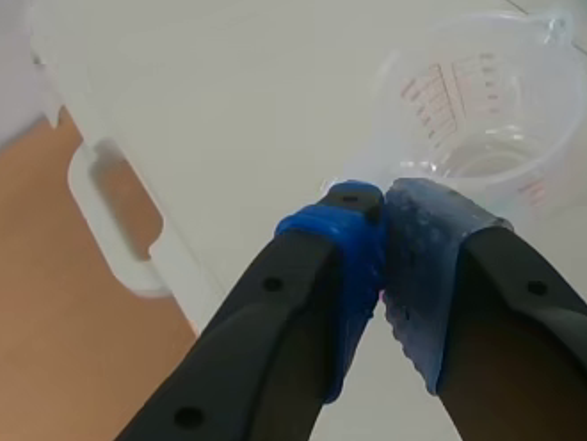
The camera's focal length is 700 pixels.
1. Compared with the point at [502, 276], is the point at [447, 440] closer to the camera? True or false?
False
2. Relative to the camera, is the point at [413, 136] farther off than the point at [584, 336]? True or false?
True
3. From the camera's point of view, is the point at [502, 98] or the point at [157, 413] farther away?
The point at [502, 98]
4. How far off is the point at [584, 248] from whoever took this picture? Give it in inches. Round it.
13 inches
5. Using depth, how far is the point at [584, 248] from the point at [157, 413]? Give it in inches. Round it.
12 inches
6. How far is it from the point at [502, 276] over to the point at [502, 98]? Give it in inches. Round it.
11 inches
